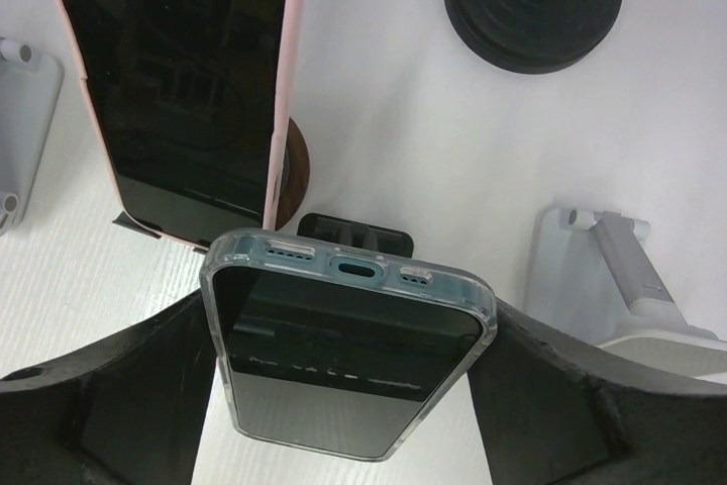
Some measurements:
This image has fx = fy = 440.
### does the tool need to go right to center on the pink-cased phone near (191, 111)
No.

### Point to a small black phone stand, then give the depth in inches.
(354, 230), 9 in

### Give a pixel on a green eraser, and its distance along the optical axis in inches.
Not found.

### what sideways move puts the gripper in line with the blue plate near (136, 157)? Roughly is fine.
Not in view.

